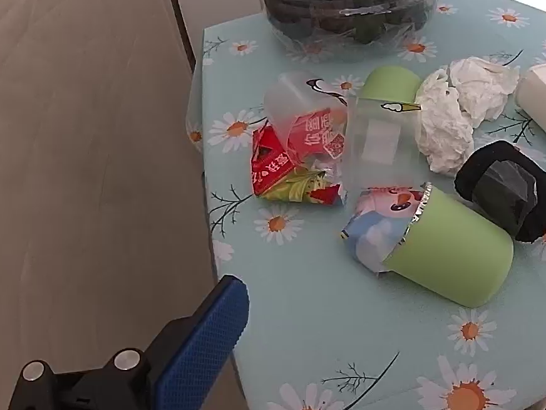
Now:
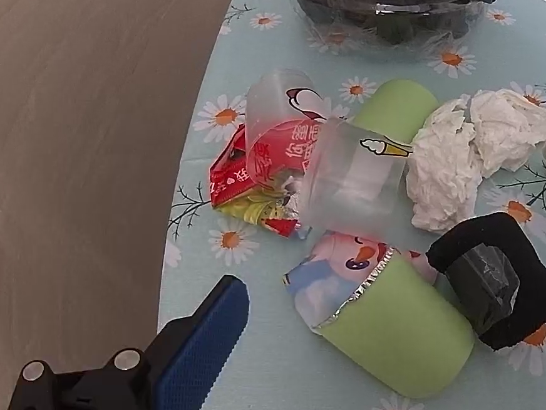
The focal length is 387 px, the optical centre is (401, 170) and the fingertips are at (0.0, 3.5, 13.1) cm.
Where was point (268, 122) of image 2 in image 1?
[294, 114]
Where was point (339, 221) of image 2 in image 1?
[371, 180]
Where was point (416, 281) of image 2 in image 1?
[455, 205]
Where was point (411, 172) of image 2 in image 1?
[419, 131]
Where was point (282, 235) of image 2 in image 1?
[326, 204]
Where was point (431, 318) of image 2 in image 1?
[475, 226]
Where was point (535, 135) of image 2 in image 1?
[504, 89]
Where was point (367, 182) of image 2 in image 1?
[382, 150]
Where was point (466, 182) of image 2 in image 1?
[465, 128]
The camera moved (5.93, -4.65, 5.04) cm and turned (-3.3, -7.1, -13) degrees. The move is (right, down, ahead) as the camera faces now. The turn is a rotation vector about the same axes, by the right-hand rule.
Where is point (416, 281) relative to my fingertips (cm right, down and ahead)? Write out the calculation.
In image 1: (455, 205)
Lens distortion: small
Without the rotation = (455, 205) rotated by (3.3, 7.1, 13) degrees = (497, 200)
Shift in x = 497 - 416 = 81 px
Pixels from centre = 497 - 401 = 96 px
Depth = (focal length · move right - pixels from centre · move ahead) / shift = (387 · 5.93 - 96 · 5.04) / 81 = (2294.91 - 483.84) / 81 = 1811.07 / 81 = 22.4 cm
Right of the camera = (x - centre x) · depth / focal length = (416 - 401) · 22.4 / 387 = 0.9 cm
Down from the camera = (y - centre y) · depth / focal length = (281 - 170) · 22.4 / 387 = 6.4 cm
Offset = (right, down, depth) - fingertips = (0.9, 6.4, 22.4) - (0.0, 3.5, 13.1) = (0.9, 2.9, 9.3) cm
If I closed now, would that point be between the fingertips? no
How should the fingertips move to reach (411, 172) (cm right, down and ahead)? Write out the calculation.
In image 1: (419, 131)
Lens distortion: small
Without the rotation = (419, 131) rotated by (3.3, 7.1, 13) degrees = (479, 118)
Shift in x = 479 - 411 = 68 px
Pixels from centre = 479 - 401 = 78 px
Depth = (focal length · move right - pixels from centre · move ahead) / shift = (387 · 5.93 - 78 · 5.04) / 68 = (2294.91 - 393.12) / 68 = 1901.79 / 68 = 28.0 cm
Right of the camera = (x - centre x) · depth / focal length = (411 - 401) · 28.0 / 387 = 0.7 cm
Down from the camera = (y - centre y) · depth / focal length = (172 - 170) · 28.0 / 387 = 0.1 cm
Offset = (right, down, depth) - fingertips = (0.7, 0.1, 28.0) - (0.0, 3.5, 13.1) = (0.7, -3.4, 14.9) cm
If I closed now, would that point be between the fingertips? no
